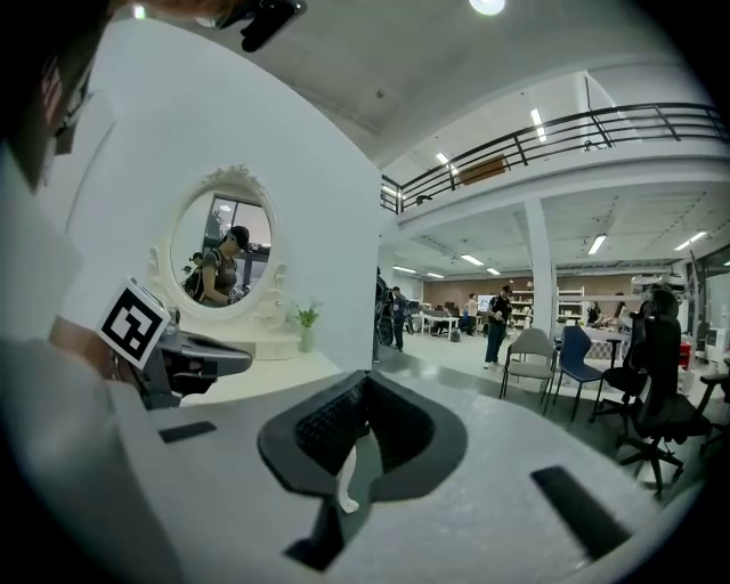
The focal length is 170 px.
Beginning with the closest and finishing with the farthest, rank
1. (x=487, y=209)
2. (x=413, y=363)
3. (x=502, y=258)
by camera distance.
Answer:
(x=487, y=209) → (x=413, y=363) → (x=502, y=258)

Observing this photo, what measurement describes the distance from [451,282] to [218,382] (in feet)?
19.365

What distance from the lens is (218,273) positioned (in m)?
0.625

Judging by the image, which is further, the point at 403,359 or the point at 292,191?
the point at 403,359

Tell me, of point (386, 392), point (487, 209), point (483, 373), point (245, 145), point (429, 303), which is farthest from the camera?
point (429, 303)

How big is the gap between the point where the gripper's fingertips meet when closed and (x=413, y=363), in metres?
3.155

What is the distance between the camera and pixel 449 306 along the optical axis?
5.108 m

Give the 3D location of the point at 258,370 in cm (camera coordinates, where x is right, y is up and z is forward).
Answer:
(-37.7, -28.9, 50.6)

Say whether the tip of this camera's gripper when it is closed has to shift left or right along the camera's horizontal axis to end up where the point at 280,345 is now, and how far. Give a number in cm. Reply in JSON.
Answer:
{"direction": "left", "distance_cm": 33.9}

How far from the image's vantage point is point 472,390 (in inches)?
69.65

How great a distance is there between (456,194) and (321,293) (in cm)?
268.0

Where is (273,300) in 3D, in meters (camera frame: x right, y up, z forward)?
(-0.427, -0.060, 0.727)

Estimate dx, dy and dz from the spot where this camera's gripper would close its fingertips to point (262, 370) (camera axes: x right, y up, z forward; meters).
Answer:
(-0.358, -0.239, 0.410)

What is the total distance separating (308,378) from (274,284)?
1.461 ft

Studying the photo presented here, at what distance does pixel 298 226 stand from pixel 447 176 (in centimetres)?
344.5

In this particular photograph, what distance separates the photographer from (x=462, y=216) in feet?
7.642

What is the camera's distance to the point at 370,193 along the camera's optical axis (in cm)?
112.1

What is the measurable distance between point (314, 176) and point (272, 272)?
1.964 feet

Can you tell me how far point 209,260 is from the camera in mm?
602

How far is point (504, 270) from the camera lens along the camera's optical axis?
4592 millimetres

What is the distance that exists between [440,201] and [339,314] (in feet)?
8.811

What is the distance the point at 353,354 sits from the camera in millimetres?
1018

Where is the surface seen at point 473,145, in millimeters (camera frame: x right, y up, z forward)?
(2670, 3535, 3107)

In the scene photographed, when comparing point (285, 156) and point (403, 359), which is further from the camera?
point (403, 359)

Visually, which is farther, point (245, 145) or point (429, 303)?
point (429, 303)

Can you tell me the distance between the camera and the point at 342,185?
98.0 centimetres

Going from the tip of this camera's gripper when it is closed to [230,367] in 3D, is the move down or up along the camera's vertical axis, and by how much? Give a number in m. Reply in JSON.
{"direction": "down", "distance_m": 0.049}
